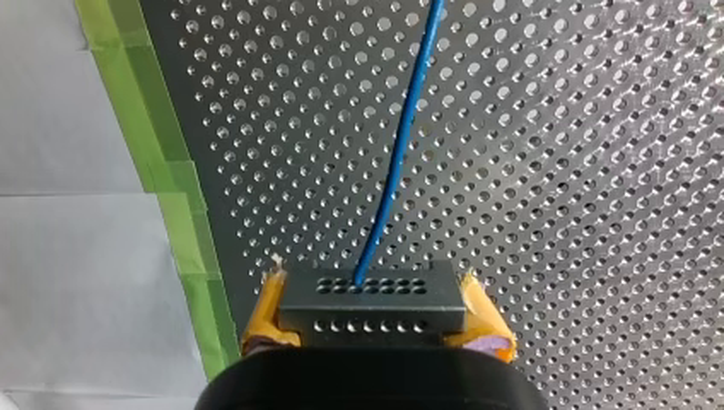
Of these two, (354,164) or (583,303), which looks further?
(583,303)

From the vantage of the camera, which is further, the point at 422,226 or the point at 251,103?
the point at 422,226

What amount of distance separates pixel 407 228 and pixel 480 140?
0.311 feet

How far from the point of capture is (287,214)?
43.9 centimetres

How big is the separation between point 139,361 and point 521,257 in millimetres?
400

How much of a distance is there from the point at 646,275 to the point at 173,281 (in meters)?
0.42

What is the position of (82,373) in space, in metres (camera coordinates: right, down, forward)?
(-0.308, 0.168, 0.565)

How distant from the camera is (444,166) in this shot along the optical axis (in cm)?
41.0

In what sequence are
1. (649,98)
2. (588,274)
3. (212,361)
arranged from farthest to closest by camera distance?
(212,361) → (588,274) → (649,98)

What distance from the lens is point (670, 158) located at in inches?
15.21

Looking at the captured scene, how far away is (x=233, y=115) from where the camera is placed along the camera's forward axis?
40.6 centimetres

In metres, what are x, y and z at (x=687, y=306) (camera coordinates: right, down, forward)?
(0.276, 0.075, 0.441)

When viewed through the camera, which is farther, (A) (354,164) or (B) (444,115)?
(A) (354,164)

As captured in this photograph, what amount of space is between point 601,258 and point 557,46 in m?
0.18

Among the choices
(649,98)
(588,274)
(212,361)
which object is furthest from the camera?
(212,361)

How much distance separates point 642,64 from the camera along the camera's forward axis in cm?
36.0

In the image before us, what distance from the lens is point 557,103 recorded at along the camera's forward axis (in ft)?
1.24

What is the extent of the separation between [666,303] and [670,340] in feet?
0.13

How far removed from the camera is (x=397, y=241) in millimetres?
439

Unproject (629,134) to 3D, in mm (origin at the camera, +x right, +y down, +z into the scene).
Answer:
(196, -63, 382)

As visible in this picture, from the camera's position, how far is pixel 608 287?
1.438 feet

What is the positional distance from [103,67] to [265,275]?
214mm

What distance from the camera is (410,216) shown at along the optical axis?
42.8 centimetres
